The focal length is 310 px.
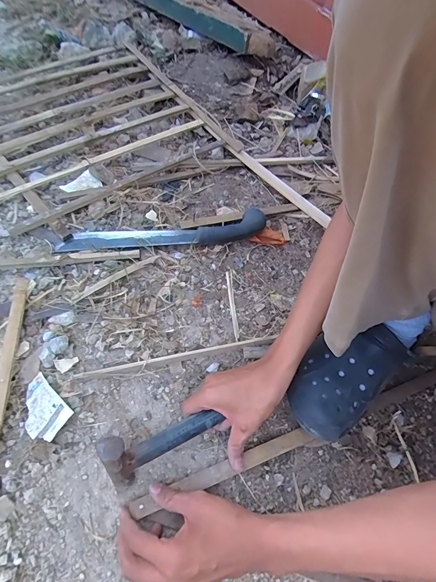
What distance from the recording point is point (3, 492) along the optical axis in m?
0.356

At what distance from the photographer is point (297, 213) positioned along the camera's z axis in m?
0.658

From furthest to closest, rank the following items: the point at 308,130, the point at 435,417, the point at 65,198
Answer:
the point at 308,130, the point at 65,198, the point at 435,417

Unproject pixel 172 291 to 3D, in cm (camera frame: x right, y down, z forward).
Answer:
(-8.0, 0.2, 53.5)

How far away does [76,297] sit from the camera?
0.485 metres

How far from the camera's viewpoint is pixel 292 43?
41.51 inches

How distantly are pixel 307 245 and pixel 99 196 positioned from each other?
428 millimetres

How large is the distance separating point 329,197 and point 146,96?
524mm

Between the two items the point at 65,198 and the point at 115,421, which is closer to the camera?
the point at 115,421

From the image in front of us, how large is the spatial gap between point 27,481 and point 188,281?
0.351m

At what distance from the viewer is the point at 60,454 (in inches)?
15.31

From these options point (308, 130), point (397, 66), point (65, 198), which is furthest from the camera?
point (308, 130)

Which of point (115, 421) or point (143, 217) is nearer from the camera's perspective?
point (115, 421)

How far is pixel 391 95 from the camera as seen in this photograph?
5.28 inches

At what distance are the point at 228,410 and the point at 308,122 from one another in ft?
2.456

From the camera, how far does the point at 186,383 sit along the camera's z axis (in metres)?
0.467

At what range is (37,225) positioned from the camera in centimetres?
55.6

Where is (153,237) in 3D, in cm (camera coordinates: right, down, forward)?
(-12.0, -9.8, 57.5)

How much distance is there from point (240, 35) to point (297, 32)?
0.997ft

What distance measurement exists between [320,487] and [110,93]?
37.28 inches

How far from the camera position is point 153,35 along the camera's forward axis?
1.037m

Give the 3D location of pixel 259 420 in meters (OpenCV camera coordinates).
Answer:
(0.052, 0.163, 0.390)

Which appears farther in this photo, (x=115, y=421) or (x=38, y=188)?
(x=38, y=188)
